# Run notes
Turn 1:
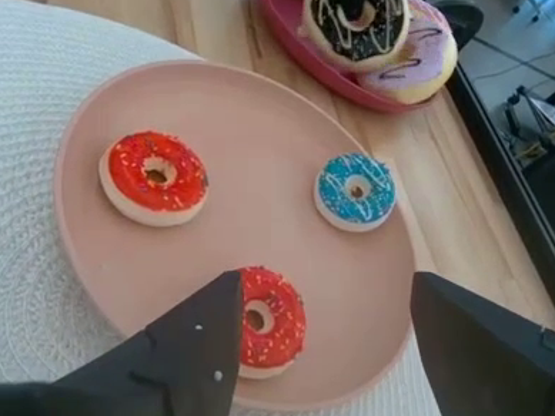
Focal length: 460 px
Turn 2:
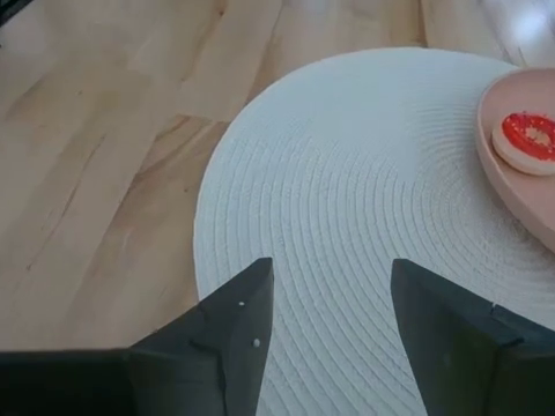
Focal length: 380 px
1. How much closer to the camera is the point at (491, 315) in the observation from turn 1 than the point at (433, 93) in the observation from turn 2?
20.3cm.
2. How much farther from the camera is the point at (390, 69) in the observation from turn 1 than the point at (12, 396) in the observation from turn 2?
32.4cm.
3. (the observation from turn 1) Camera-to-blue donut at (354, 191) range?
27.1cm.
